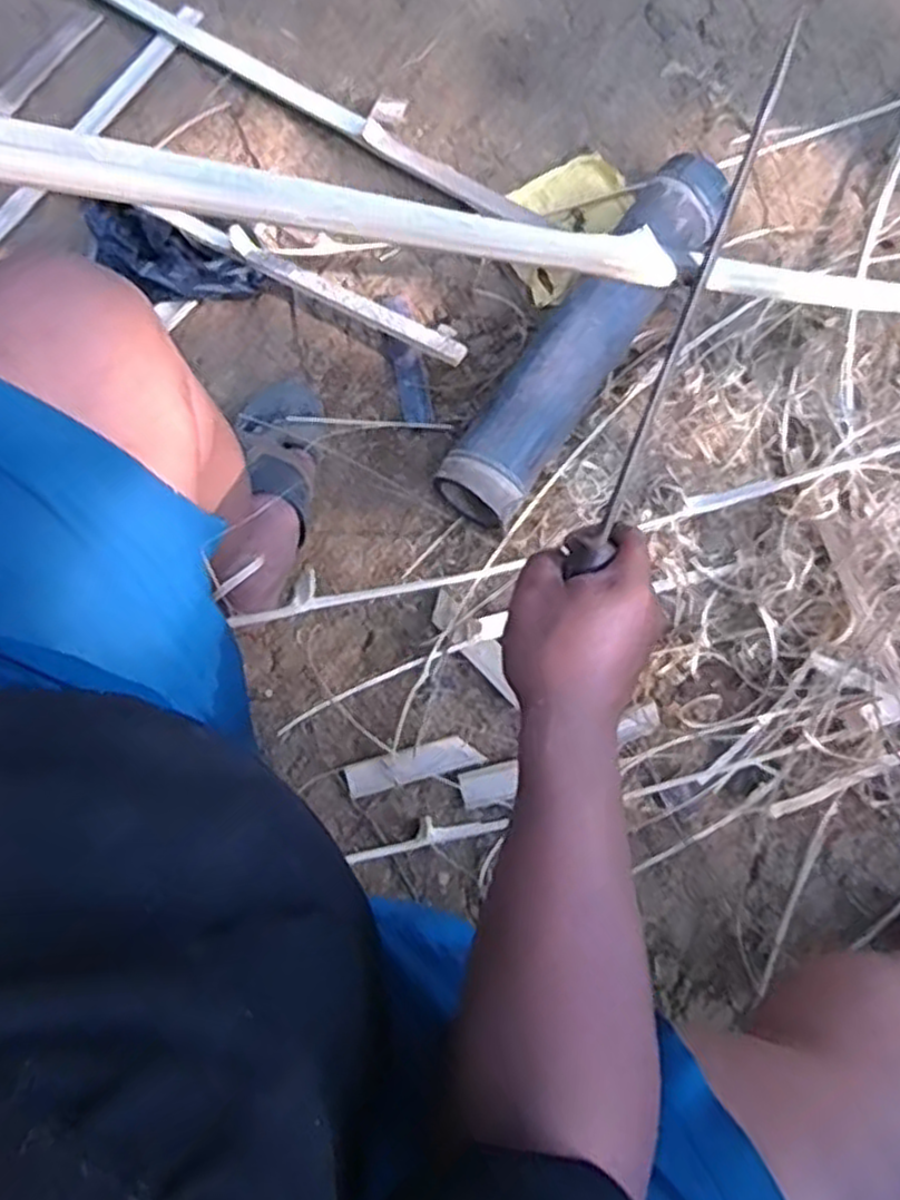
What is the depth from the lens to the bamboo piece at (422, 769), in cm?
84.1
